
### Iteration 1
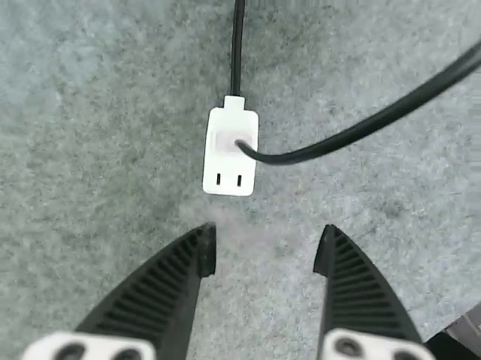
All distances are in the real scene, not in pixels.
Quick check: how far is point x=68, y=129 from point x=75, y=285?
About 0.103 metres.
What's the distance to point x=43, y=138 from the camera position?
About 0.206 metres.

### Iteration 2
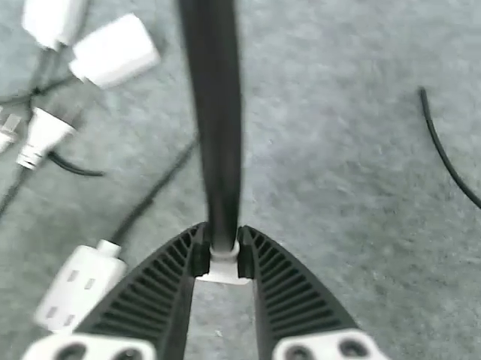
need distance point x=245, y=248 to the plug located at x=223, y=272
About 0.015 metres.
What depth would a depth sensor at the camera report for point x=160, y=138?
About 0.240 metres.
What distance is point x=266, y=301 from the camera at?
About 0.092 metres.
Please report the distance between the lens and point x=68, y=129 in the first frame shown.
About 0.206 metres.

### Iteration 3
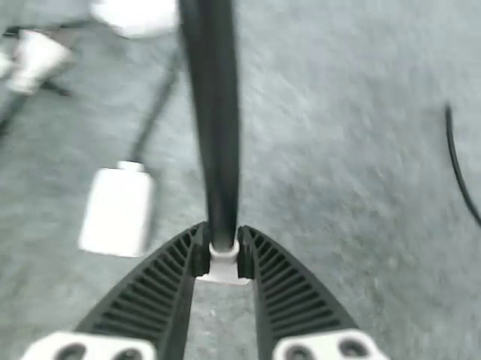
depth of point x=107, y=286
About 0.212 metres.

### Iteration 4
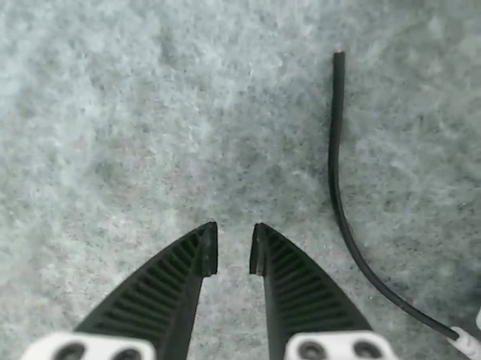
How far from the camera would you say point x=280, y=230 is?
About 0.138 metres.
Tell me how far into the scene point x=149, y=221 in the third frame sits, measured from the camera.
About 0.220 metres.
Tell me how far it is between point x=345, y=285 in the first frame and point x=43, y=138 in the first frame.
About 0.191 metres.

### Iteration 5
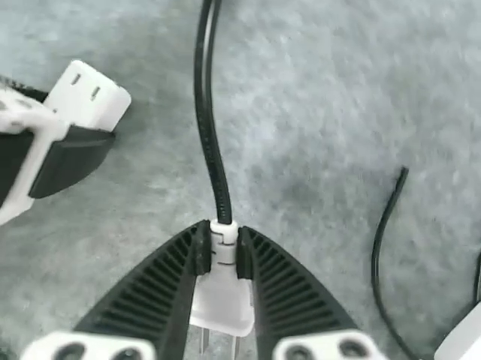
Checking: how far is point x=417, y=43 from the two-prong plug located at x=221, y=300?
About 0.194 metres.
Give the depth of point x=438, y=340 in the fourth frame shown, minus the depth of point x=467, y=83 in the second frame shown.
-0.083 metres.
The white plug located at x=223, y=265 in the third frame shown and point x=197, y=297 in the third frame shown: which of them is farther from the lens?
Point x=197, y=297 in the third frame shown.
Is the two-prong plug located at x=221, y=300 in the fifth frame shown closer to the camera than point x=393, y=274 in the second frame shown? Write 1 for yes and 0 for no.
1
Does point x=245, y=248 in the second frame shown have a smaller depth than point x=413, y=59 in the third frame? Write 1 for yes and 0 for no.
1
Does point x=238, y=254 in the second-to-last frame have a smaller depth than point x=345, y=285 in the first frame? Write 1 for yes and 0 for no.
0
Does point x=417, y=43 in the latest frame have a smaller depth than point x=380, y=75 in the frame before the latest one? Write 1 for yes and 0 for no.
0
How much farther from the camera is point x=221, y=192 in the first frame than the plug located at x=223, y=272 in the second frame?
0.072 metres.
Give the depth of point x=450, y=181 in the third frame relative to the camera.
About 0.230 metres.
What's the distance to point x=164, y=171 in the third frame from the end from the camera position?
About 0.227 metres.
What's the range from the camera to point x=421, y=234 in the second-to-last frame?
About 0.137 metres.
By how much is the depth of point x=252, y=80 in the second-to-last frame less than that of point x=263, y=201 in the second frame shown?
0.104 metres.
